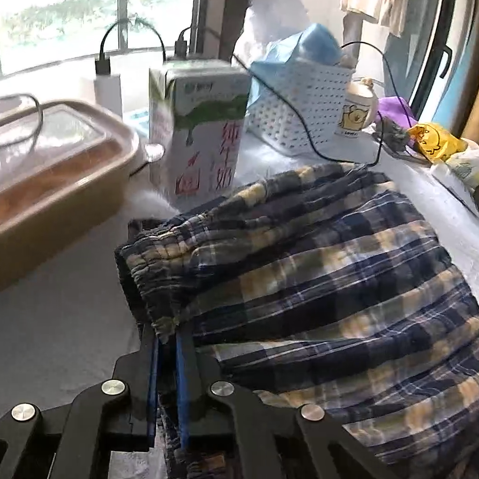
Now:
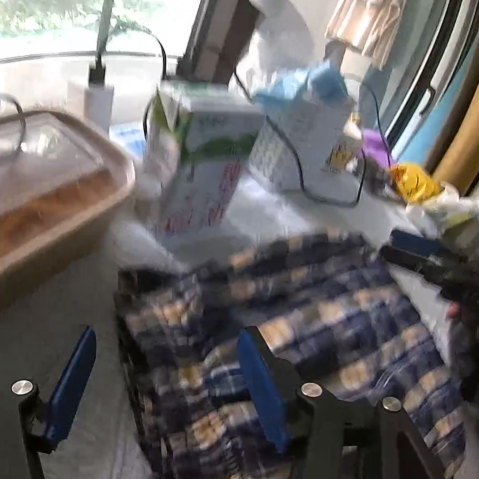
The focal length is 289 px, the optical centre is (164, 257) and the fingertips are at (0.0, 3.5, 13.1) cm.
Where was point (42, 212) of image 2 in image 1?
[57, 178]
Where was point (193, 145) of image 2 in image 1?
[185, 109]
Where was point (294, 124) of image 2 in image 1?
[293, 87]
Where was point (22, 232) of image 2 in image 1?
[40, 193]
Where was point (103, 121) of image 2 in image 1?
[115, 106]
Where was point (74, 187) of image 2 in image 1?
[85, 157]
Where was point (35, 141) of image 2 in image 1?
[52, 126]
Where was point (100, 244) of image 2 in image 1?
[118, 210]
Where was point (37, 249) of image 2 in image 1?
[50, 202]
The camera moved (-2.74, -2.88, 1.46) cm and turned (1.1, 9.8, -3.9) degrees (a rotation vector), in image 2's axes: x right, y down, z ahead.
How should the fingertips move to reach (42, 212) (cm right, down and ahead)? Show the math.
In image 1: (57, 178)
Lens distortion: too large to triangulate
Depth ~ 13.8 cm
Right of the camera ~ -6.3 cm
Down from the camera ~ -2.3 cm
Offset = (right, down, depth) - fingertips = (-6.3, -2.3, 13.8) - (0.0, 3.5, 13.1) = (-6.3, -5.8, 0.7) cm
Between the fingers? no
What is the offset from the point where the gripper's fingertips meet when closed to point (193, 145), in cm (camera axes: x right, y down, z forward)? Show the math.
In image 1: (185, 109)
Lens distortion: significant, but it mostly cancels in the depth
Corrected for the turn = (185, 109) rotated by (-1.1, -9.8, 3.9) degrees = (145, 116)
Disparity in x = 145 - 193 = -48 px
Pixels from centre = 145 - 164 = -19 px
Depth = (focal length * move right - pixels from centre * move ahead) / disparity = (289 * (-2.74) - (-19) * 1.46) / (-48) = (-791.86 - (-27.74)) / (-48) = -764.12 / (-48) = 15.9 cm
Right of the camera ~ 1.7 cm
Down from the camera ~ -6.5 cm
Offset = (right, down, depth) - fingertips = (1.7, -6.5, 15.9) - (0.0, 3.5, 13.1) = (1.7, -10.0, 2.8) cm
Between the fingers? no
